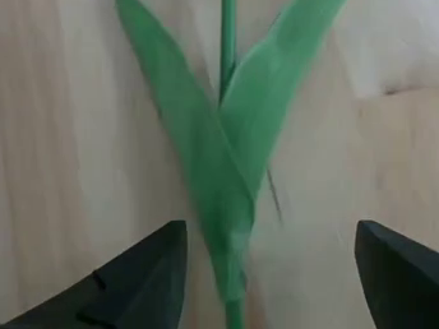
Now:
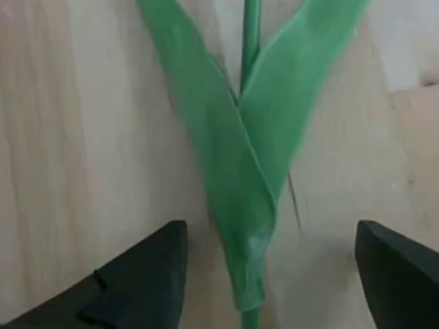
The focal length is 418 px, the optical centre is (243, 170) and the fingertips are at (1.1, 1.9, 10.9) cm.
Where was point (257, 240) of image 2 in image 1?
[238, 235]
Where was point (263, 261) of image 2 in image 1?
[245, 254]
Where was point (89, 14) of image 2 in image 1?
[79, 33]
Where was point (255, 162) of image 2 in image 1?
[236, 165]
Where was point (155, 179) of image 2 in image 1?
[142, 181]
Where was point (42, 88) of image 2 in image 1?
[35, 98]
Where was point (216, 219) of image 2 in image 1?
[200, 217]
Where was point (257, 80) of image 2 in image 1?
[236, 90]
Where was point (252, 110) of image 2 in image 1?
[233, 116]
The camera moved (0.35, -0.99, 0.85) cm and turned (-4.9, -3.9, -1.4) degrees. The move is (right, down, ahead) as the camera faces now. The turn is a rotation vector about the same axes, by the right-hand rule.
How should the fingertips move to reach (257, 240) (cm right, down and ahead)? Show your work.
Same point in image 1: (238, 235)
Lens distortion: small
With the camera's turn undone = (238, 235) rotated by (4.9, 3.9, 1.4) degrees = (265, 199)
Shift in y = 199 - 240 = -41 px
Pixels from centre = 199 - 170 = 29 px
Depth = (focal length * move down - pixels from centre * move ahead) / shift = (418 * (-0.99) - 29 * 0.85) / (-41) = (-413.82 - 24.65) / (-41) = -438.47 / (-41) = 10.7 cm
Right of the camera = (x - centre x) * depth / focal length = (257 - 243) * 10.7 / 418 = 0.4 cm
Down from the camera = (y - centre y) * depth / focal length = (240 - 170) * 10.7 / 418 = 1.8 cm
From the fingertips = (right, down, depth) - fingertips = (0.4, 1.8, 10.7) - (1.1, 1.9, 10.9) = (-0.7, -0.1, -0.2) cm
Would the fingertips close on that exact spot? yes
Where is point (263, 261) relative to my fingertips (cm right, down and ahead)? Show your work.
Same point in image 1: (245, 254)
Lens distortion: small
With the camera's turn undone = (245, 254) rotated by (4.9, 3.9, 1.4) degrees = (272, 218)
Shift in y = 218 - 261 = -43 px
Pixels from centre = 218 - 170 = 48 px
Depth = (focal length * move down - pixels from centre * move ahead) / shift = (418 * (-0.99) - 48 * 0.85) / (-43) = (-413.82 - 40.8) / (-43) = -454.62 / (-43) = 10.6 cm
Right of the camera = (x - centre x) * depth / focal length = (263 - 243) * 10.6 / 418 = 0.5 cm
Down from the camera = (y - centre y) * depth / focal length = (261 - 170) * 10.6 / 418 = 2.3 cm
From the fingertips = (right, down, depth) - fingertips = (0.5, 2.3, 10.6) - (1.1, 1.9, 10.9) = (-0.6, 0.4, -0.3) cm
Would the fingertips close on that exact spot? yes
